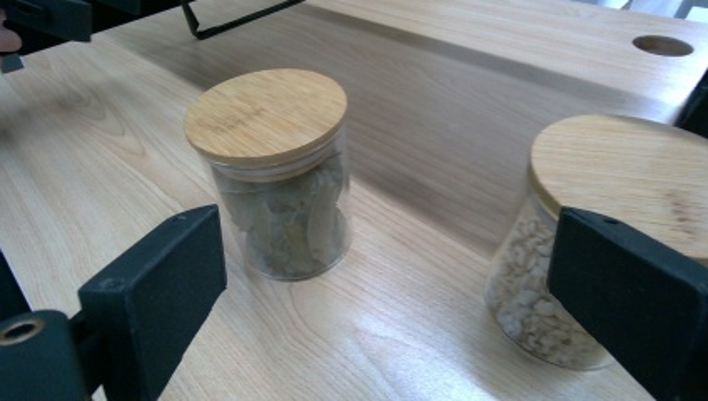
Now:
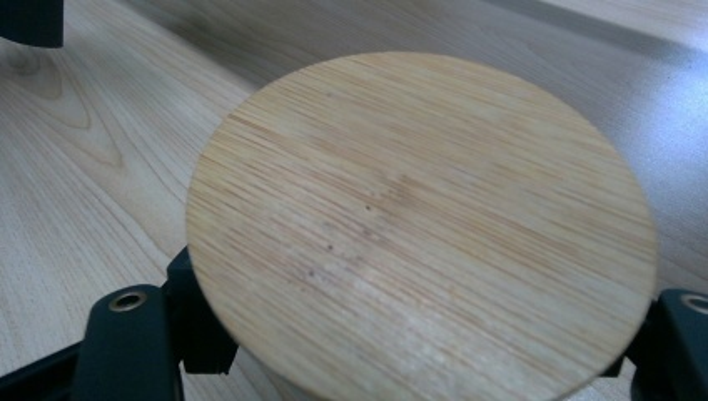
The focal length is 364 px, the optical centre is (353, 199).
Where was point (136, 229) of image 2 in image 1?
[153, 186]
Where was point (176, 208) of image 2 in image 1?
[177, 174]
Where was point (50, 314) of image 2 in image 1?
[104, 227]
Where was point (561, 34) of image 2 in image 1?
[448, 62]
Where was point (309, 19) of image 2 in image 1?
[274, 61]
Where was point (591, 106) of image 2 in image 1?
[454, 105]
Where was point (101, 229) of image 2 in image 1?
[132, 187]
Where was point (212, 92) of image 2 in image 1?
hidden
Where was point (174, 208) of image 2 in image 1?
[176, 174]
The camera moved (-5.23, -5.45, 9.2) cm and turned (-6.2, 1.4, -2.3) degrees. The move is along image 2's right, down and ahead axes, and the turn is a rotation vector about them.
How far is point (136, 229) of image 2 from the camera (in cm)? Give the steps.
Match in image 1: (153, 186)
Lens distortion: small
Without the rotation = (153, 186) rotated by (6.2, -1.4, 2.3) degrees = (140, 137)
Parallax in y = 137 − 229 = -92 px
Pixels from centre = 137 − 199 = -62 px
Depth = (focal length × move down − pixels from centre × move ahead) ÷ parallax = (364 × (-5.45) − (-62) × 9.2) ÷ (-92) = (-1983.8 − (-570.4)) ÷ (-92) = -1413.4 ÷ (-92) = 15.4 cm
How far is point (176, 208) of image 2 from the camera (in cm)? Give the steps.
Match in image 1: (177, 174)
Lens distortion: small
Without the rotation = (177, 174) rotated by (6.2, -1.4, 2.3) degrees = (165, 126)
Parallax in y = 126 − 208 = -82 px
Pixels from centre = 126 − 199 = -73 px
Depth = (focal length × move down − pixels from centre × move ahead) ÷ parallax = (364 × (-5.45) − (-73) × 9.2) ÷ (-82) = (-1983.8 − (-671.6)) ÷ (-82) = -1312.2 ÷ (-82) = 16.0 cm
